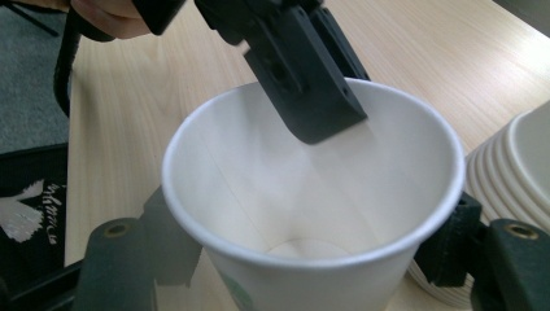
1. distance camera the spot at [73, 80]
Around 25.5 cm.
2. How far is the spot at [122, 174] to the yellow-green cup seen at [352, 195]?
I don't see the yellow-green cup anywhere in the frame.
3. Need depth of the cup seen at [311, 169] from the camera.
Around 9.8 cm.
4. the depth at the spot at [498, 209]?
Around 11.8 cm.
